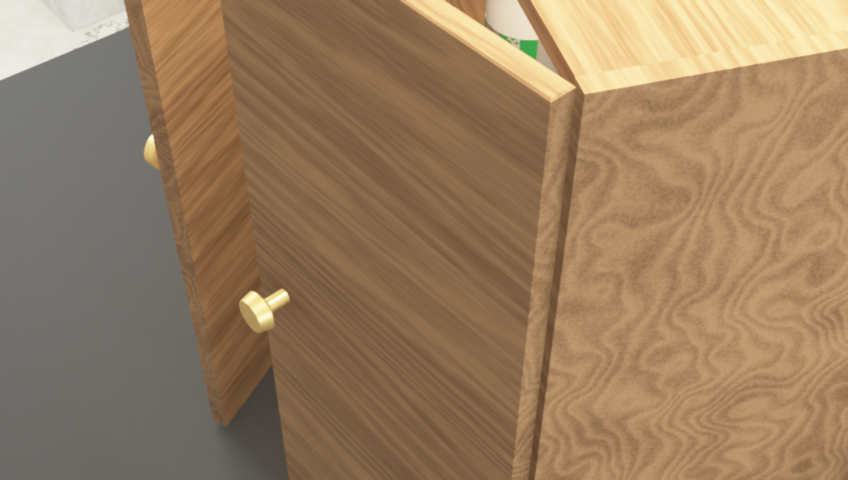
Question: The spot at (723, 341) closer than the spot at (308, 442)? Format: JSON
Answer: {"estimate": true}

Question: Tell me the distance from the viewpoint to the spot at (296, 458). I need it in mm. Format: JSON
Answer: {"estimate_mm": 928}

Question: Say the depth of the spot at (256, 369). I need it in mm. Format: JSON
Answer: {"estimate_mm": 1072}

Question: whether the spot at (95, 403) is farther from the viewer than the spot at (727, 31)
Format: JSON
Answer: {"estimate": true}

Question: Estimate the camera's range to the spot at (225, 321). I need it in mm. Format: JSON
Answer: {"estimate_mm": 981}

